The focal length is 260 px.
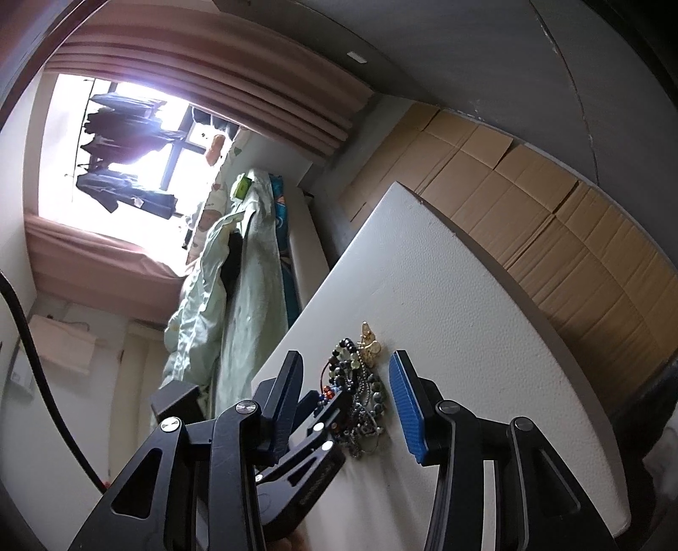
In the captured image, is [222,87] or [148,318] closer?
[222,87]

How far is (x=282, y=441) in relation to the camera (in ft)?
0.245

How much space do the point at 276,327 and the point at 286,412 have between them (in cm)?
56.4

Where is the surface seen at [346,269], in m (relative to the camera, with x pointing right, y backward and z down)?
(0.004, -0.300, -0.026)

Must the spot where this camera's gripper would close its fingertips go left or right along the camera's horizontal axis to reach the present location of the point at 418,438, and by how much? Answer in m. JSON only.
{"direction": "right", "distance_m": 0.022}

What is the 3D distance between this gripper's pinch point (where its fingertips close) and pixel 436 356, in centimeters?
8.1

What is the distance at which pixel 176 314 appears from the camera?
1386 millimetres

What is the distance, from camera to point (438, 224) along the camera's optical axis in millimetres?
200

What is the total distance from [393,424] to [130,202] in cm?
245.3

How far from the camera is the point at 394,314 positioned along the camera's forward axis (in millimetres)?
221

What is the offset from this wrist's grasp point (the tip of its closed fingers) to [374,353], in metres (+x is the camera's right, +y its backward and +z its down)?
(0.028, -0.099, 0.018)

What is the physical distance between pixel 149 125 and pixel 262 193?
1.396 meters

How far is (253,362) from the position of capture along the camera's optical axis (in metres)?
0.526

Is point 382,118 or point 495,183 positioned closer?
point 495,183

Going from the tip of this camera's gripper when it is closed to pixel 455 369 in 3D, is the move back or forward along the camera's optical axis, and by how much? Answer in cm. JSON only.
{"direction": "forward", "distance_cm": 3.0}

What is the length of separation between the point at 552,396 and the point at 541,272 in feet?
1.644

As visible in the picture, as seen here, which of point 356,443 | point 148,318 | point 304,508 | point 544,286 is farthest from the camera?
point 148,318

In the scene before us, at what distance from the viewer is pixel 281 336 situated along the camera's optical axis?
0.619 m

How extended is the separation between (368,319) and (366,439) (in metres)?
0.114

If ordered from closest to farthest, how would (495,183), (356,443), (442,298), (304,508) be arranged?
(304,508) → (442,298) → (356,443) → (495,183)

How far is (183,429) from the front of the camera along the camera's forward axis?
0.065 m

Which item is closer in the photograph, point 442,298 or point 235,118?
point 442,298

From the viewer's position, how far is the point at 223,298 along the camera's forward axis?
0.792 meters

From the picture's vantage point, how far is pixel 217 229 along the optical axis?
0.827 m

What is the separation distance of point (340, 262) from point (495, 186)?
57.8 cm

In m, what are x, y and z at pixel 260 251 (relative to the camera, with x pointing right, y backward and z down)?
(-0.268, -0.819, -0.132)

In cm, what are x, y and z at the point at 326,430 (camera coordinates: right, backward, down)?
(-1.2, -17.5, 10.2)
